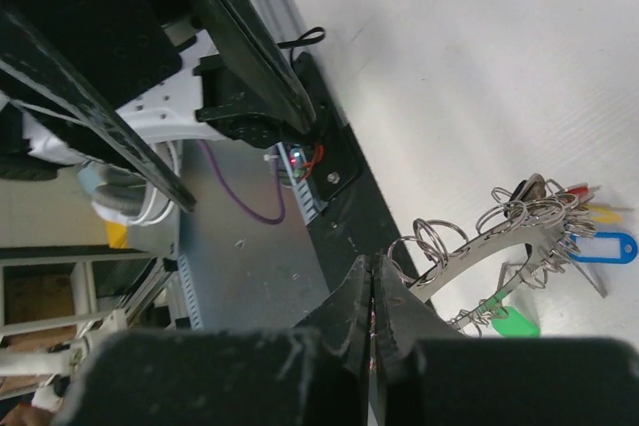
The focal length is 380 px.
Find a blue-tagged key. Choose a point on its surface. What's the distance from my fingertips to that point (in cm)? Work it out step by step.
Where the fingertips would meet: at (369, 259), depth ≈ 14.9 cm
Blue-tagged key: at (610, 248), depth ≈ 26.8 cm
Ahead = object depth − fingertip depth = 26.8 − 14.9 = 11.9 cm
Right of the fingertips ≈ 17.1 cm
Down from the fingertips ≈ 0.7 cm
Straight-line distance = √(ahead² + right² + down²) = √(11.9² + 17.1² + 0.7²) = 20.8 cm
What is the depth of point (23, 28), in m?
0.108
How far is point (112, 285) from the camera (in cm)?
269.4
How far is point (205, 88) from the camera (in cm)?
37.5
